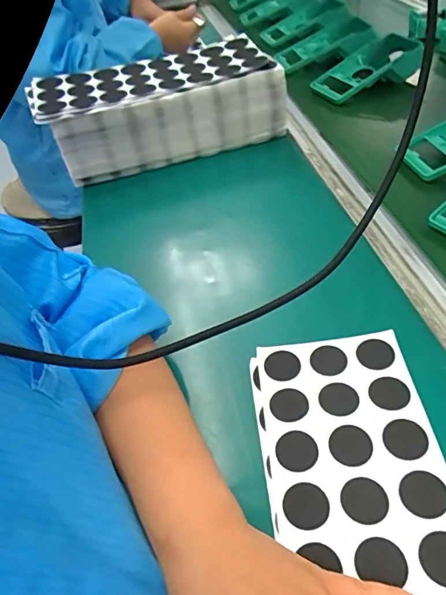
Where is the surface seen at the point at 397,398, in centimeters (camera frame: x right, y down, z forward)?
(13.1, 7.6, 34.5)

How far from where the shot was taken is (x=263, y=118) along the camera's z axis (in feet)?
2.050

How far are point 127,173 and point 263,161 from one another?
0.606ft

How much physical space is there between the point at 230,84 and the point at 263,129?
0.079 metres

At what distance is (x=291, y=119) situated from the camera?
0.692 meters

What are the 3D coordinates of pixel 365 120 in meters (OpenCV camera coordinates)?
(0.215, -0.266, 0.692)

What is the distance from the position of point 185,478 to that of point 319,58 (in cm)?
83.6

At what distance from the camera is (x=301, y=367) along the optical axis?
1.242 ft

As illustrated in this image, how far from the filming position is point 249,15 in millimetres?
1092

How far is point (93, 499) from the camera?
0.246 meters

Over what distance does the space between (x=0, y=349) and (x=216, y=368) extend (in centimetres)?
19.3

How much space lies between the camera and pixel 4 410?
224mm

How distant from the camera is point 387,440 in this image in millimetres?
325

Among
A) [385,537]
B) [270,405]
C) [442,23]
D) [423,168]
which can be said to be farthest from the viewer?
[442,23]

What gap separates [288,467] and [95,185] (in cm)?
46.3

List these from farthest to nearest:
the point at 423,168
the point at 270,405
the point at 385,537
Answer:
the point at 423,168 > the point at 270,405 > the point at 385,537

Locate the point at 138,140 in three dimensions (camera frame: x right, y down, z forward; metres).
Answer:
(-0.108, -0.201, 0.589)

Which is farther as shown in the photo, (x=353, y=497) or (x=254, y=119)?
(x=254, y=119)

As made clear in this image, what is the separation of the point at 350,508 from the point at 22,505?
197mm

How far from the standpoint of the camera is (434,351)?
0.377 m

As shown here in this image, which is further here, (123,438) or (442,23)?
(442,23)

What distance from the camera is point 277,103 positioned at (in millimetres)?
609
